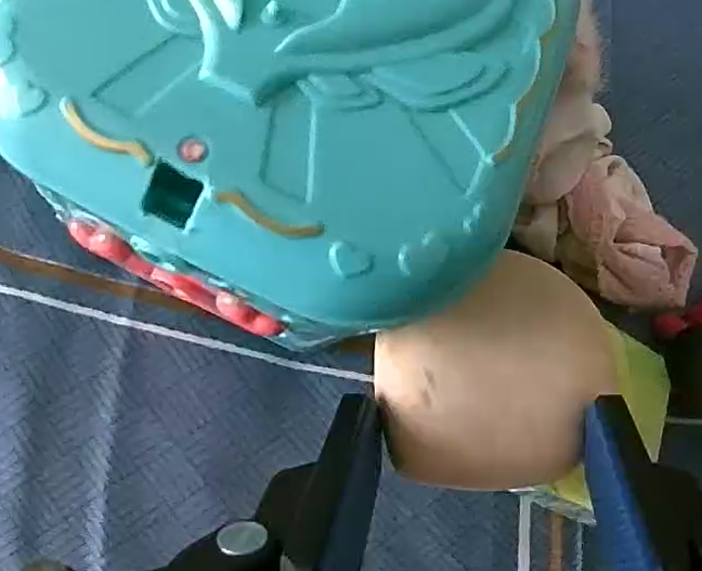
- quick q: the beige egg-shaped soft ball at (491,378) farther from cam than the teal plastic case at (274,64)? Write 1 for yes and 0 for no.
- 1
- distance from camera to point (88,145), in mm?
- About 73 mm.
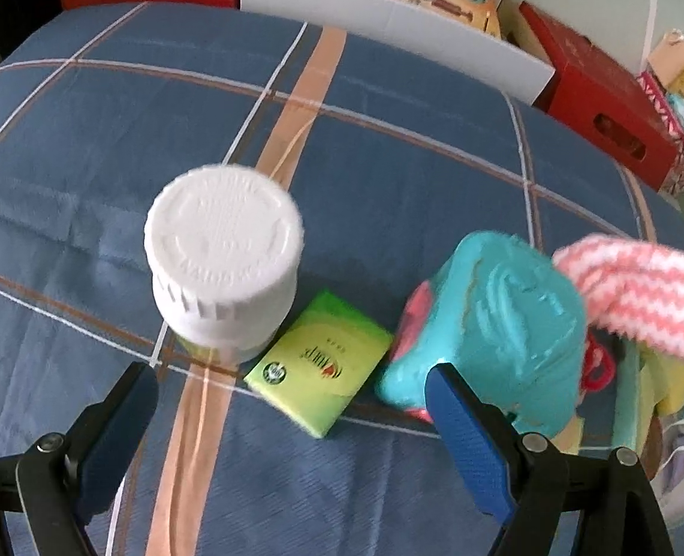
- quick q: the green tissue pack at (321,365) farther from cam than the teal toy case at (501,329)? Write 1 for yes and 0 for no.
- 1
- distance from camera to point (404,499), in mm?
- About 174 mm.
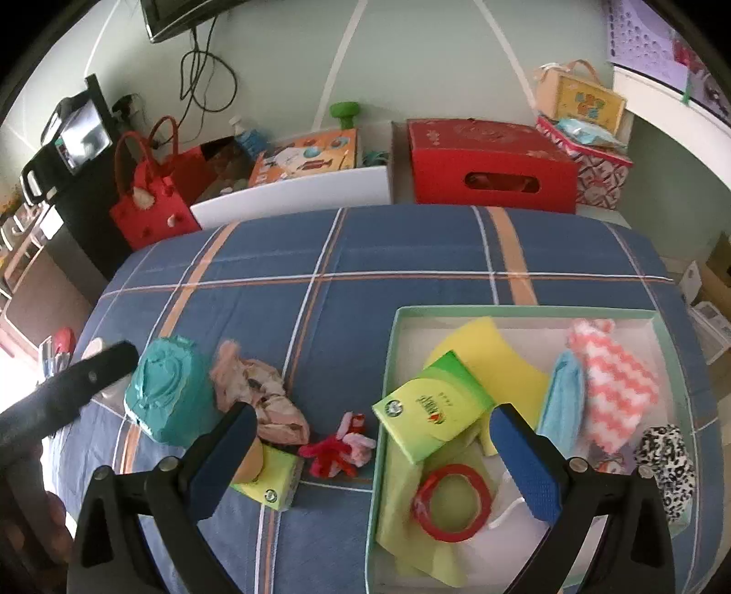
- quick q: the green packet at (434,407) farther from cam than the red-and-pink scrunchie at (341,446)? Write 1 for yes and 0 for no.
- 0
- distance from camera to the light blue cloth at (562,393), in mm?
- About 149 mm.
